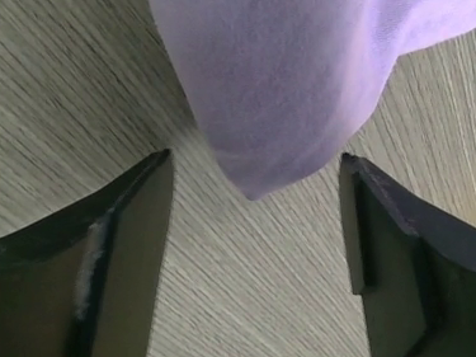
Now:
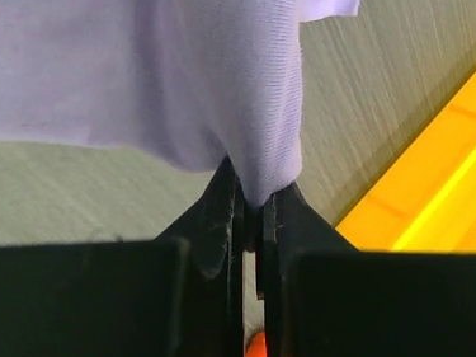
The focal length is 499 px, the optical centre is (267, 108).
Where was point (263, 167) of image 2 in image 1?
moved
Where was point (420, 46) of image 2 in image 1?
out of view
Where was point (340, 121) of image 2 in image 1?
out of view
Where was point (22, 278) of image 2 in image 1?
on the gripper
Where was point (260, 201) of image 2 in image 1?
on the gripper
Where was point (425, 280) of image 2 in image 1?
on the gripper
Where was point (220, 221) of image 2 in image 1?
on the gripper
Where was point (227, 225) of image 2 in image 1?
on the gripper
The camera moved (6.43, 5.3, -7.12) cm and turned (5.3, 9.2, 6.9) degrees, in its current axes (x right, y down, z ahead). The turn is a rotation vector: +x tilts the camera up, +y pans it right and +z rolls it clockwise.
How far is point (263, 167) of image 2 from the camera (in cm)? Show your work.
In image 1: it moved, so can't triangulate
Depth by eye: about 11.6 cm
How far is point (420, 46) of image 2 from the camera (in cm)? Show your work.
In image 1: out of view, so can't triangulate
Depth by eye: about 42.5 cm
